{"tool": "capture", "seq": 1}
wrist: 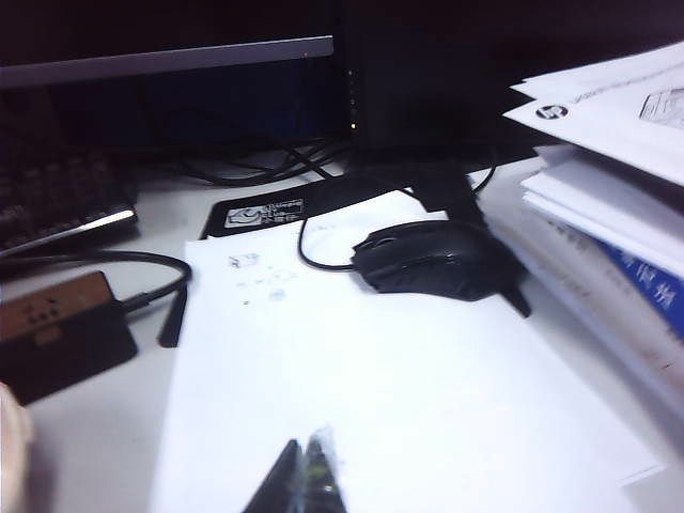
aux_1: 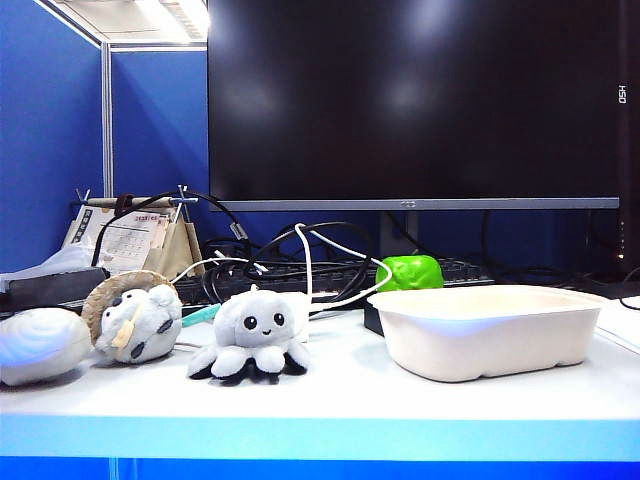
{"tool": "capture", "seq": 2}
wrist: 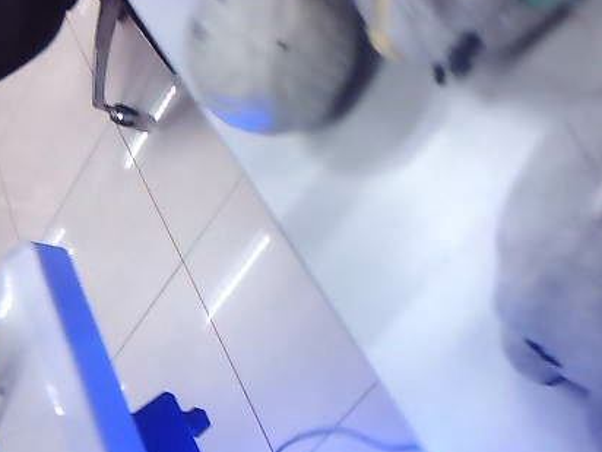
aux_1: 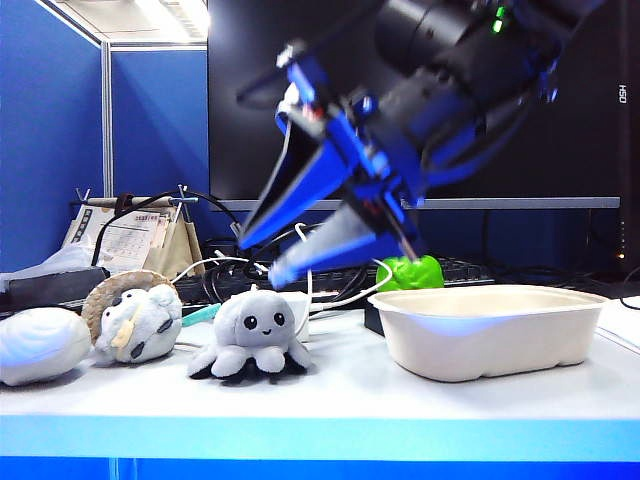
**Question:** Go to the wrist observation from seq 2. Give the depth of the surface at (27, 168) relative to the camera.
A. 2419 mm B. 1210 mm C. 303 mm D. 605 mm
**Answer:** A.

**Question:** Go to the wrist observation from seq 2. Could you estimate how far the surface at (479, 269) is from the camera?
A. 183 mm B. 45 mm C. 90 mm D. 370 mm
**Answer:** A.

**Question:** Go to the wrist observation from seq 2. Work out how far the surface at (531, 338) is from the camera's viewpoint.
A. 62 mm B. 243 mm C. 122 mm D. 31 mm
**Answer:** C.

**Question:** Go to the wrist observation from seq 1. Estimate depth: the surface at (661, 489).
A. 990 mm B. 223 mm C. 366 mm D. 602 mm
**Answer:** B.

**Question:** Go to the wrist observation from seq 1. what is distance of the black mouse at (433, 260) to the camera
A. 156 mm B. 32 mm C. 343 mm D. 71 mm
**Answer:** C.

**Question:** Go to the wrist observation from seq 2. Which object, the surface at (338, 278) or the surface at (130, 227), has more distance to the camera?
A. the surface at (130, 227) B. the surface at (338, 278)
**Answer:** A.

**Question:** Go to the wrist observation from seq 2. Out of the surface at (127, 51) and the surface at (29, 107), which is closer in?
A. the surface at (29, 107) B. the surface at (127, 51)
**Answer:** B.

